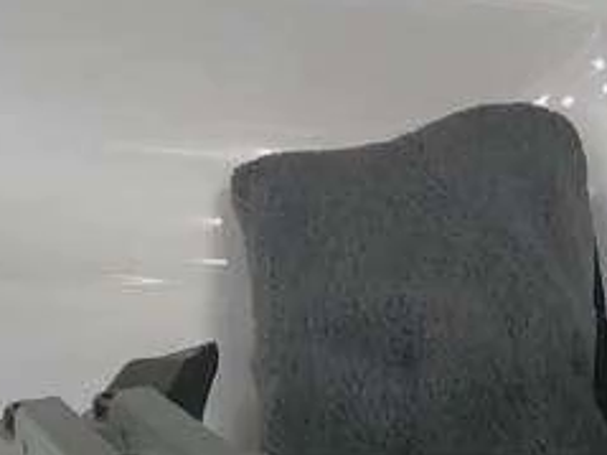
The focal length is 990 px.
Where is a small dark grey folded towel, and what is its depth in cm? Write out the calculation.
Pixel: (422, 278)
Endpoints: (250, 313), (596, 277)
Apparent span = sqrt((596 - 250)^2 + (313 - 277)^2) = 348 px
True span ≈ 8.4 cm
Depth = focal length * true span / apparent span = 990 * 8.4 / 348 = 23.9 cm
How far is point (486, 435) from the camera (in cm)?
19.5
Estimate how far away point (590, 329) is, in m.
0.223
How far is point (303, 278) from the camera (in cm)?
23.3
